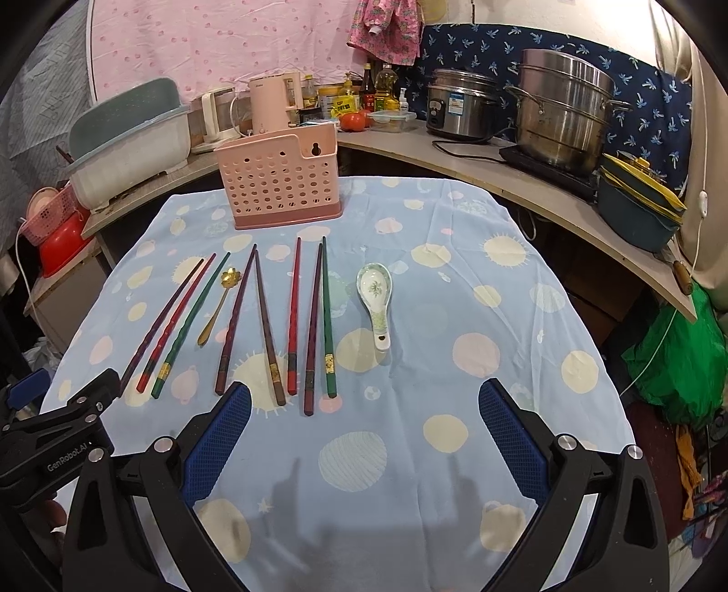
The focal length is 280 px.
The estimated depth of the small gold spoon at (230, 279) from the camera is thirty-two centimetres.
The z-distance from the camera to point (353, 102) is eighty-nine centimetres.
Out of the rice cooker at (460, 109) and the pink perforated utensil holder at (280, 182), the one further from the camera is the rice cooker.
